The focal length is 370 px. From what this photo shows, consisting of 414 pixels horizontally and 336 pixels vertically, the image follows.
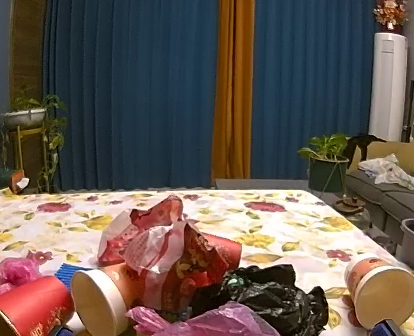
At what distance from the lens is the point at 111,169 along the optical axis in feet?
11.253

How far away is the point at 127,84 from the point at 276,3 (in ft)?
5.370

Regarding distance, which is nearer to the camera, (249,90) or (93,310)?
(93,310)

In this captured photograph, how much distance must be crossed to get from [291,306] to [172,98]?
3242mm

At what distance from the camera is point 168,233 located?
31.1cm

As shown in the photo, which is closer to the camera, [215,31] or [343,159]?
[343,159]

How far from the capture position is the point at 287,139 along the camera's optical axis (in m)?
3.513

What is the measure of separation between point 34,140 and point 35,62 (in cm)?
124.9

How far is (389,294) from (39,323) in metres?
0.327

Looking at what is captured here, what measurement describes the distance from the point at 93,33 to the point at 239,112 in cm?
161.3

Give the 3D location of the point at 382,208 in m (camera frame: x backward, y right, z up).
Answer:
(-2.217, 1.175, -0.243)

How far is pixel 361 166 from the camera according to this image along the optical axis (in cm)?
266.0

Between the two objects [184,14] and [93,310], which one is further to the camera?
[184,14]

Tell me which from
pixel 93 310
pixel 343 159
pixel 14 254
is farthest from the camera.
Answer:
pixel 343 159

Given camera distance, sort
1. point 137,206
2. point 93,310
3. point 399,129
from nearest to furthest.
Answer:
point 93,310
point 137,206
point 399,129

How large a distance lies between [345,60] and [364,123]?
2.270 feet

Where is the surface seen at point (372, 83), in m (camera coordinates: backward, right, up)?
(-3.442, 1.695, 0.936)

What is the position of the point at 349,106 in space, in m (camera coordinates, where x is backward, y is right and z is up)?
(-3.483, 1.442, 0.672)

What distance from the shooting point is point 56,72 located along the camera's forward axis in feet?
10.603

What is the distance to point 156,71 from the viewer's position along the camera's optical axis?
10.929ft

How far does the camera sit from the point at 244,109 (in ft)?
11.273

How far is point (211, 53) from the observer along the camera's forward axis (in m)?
3.340

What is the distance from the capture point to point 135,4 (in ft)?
10.496
